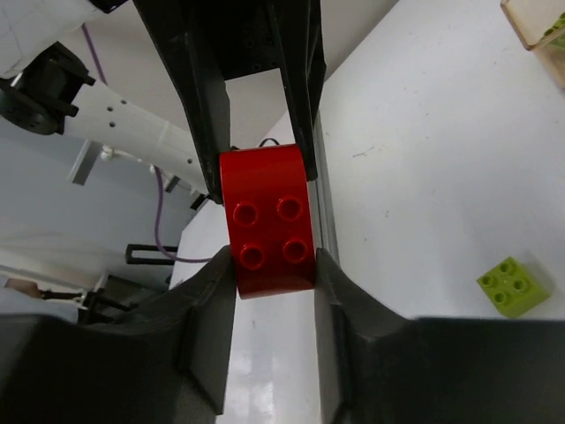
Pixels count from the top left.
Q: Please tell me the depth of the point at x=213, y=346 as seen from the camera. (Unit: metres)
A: 0.097
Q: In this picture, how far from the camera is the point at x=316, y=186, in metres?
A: 0.550
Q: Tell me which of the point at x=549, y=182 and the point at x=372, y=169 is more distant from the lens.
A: point at x=372, y=169
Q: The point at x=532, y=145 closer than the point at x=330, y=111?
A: Yep
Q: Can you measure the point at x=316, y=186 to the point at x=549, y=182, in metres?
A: 0.323
